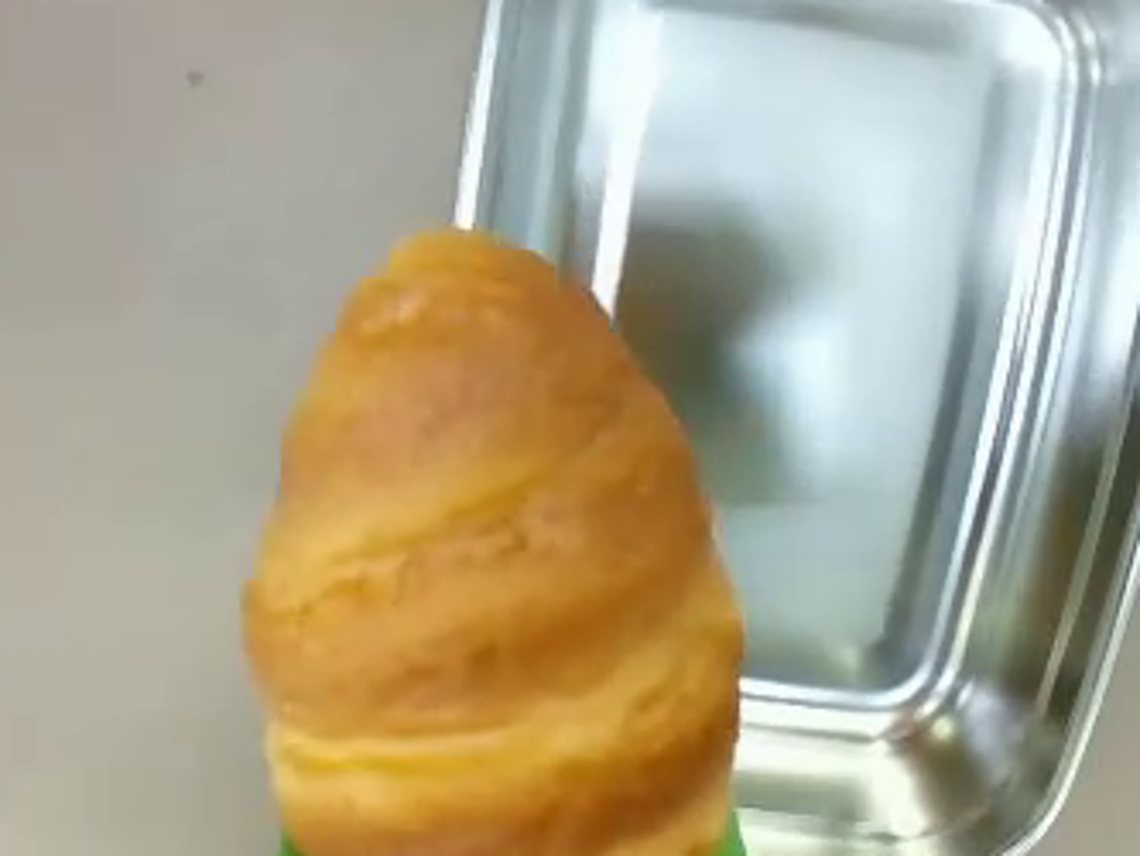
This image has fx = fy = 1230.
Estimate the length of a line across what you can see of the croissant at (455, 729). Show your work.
True size ≈ 4.3 cm
Opposite edges: (264, 734), (736, 722)
Size in pixels = √((736 − 264)² + (734 − 722)²) = 472 px
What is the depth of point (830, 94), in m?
0.234
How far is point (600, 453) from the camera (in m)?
0.101
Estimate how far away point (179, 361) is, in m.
0.263
